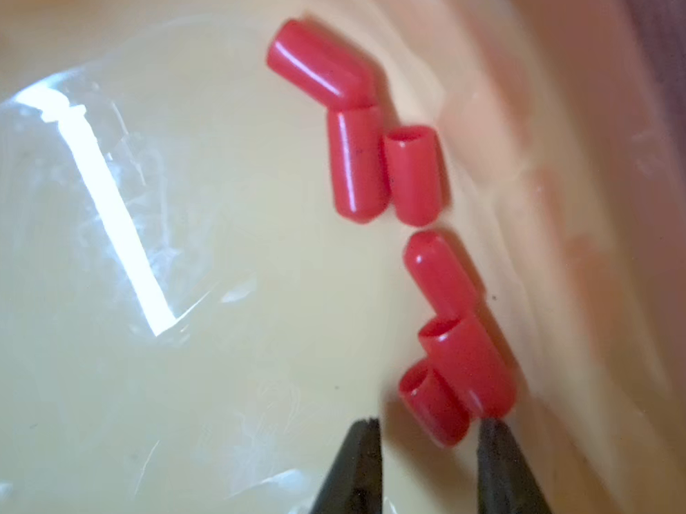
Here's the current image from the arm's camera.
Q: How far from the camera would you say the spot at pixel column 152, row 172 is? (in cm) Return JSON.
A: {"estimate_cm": 9.6}
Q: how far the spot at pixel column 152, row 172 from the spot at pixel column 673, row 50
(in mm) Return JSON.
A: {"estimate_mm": 106}
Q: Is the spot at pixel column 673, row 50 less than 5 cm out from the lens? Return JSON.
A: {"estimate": false}
